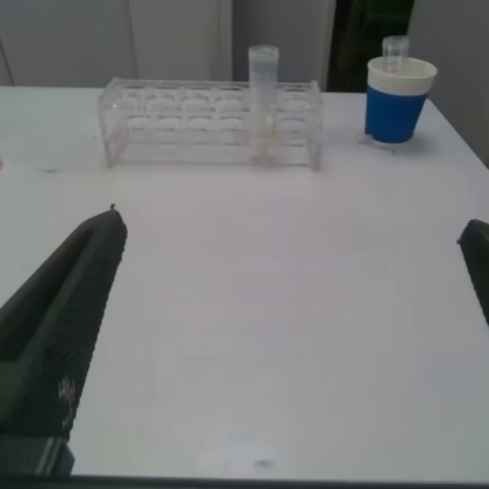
Width across the blue paper cup, please.
A. 9.4 cm
B. 6.4 cm
C. 13.7 cm
D. 20.1 cm
B. 6.4 cm
Estimate the physical length of the blue paper cup from the picture.
A. 17.0 cm
B. 9.8 cm
B. 9.8 cm
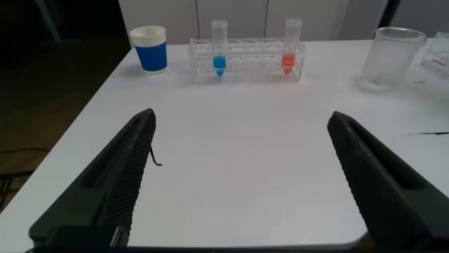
Width across the blue-and-white paper cup, please.
A. 6.2 cm
B. 12.6 cm
A. 6.2 cm
Estimate the physical length of the blue-and-white paper cup from the picture.
A. 6.7 cm
B. 10.7 cm
B. 10.7 cm
